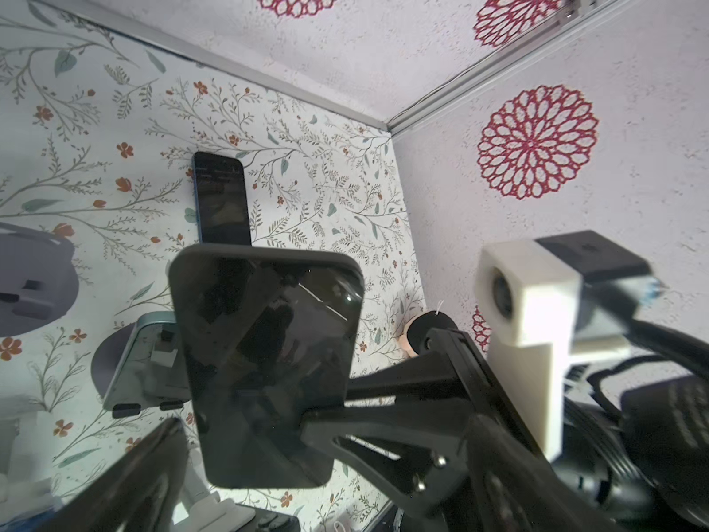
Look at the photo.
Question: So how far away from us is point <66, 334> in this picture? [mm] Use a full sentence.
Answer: Point <66, 334> is at a depth of 260 mm.

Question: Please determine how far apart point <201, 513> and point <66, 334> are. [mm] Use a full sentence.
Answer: The distance of point <201, 513> from point <66, 334> is about 198 mm.

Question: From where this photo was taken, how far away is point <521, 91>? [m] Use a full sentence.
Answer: Point <521, 91> lies at roughly 0.656 m from the camera.

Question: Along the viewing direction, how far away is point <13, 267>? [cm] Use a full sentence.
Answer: Relative to the camera, point <13, 267> sits at a depth of 18.8 cm.

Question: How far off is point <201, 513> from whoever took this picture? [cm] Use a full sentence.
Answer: Looking through the camera, point <201, 513> is about 23.7 cm away.

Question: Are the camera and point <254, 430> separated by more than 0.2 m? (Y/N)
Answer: N

